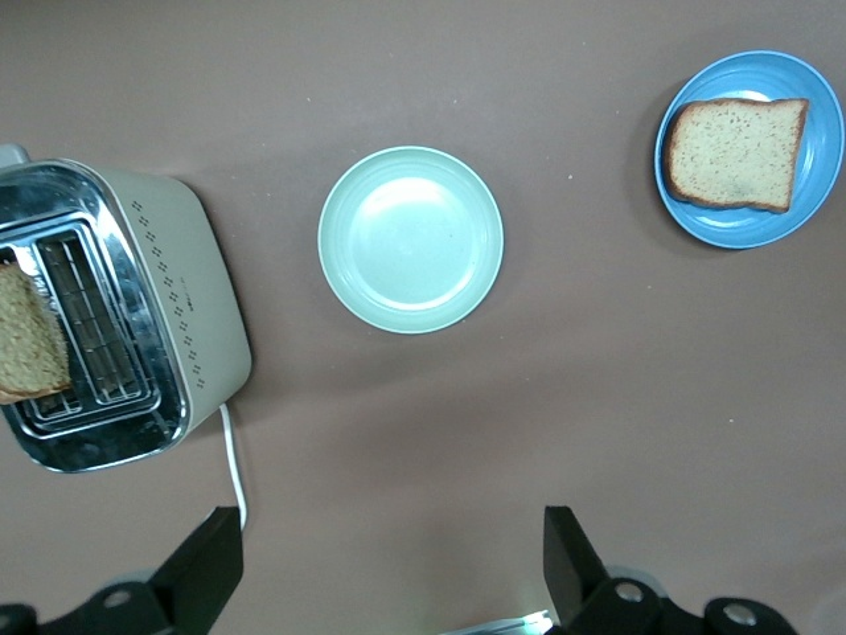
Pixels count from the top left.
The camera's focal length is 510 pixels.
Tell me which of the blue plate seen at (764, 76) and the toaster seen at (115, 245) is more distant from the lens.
The blue plate.
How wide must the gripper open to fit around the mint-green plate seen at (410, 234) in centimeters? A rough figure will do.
20 cm.
